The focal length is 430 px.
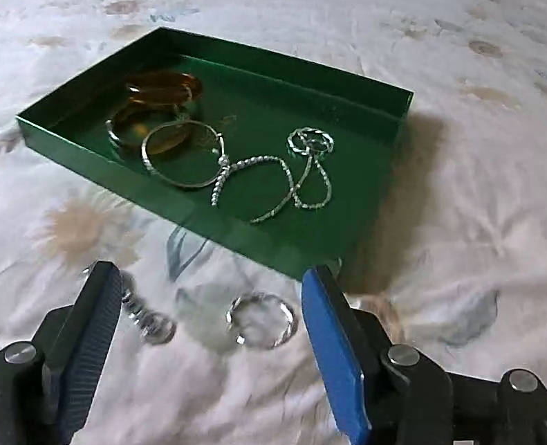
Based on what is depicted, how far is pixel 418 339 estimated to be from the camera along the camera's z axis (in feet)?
0.777

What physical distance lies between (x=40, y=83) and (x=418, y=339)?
44.4 centimetres

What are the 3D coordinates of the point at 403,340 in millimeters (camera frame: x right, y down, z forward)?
(76, 70, 235)

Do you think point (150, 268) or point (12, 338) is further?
point (150, 268)

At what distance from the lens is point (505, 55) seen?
52.3 centimetres

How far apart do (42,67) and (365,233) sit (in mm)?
416

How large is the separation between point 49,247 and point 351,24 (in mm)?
492

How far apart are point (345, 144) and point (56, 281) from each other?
255mm

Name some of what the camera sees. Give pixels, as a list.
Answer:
- silver bangle [182,154]
- clear ring [261,322]
- green tray [92,146]
- silver chain [306,174]

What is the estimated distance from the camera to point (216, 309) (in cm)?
24.9

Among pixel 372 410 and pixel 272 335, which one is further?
pixel 272 335

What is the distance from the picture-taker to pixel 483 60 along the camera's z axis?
0.499 metres

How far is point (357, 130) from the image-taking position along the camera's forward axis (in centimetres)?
38.1

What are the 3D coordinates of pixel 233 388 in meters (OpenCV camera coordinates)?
(-0.019, 0.089, 0.215)

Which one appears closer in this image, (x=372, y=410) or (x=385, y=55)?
(x=372, y=410)

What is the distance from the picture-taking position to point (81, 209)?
290 millimetres

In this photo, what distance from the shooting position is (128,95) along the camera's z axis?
365 mm

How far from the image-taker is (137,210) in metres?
0.297
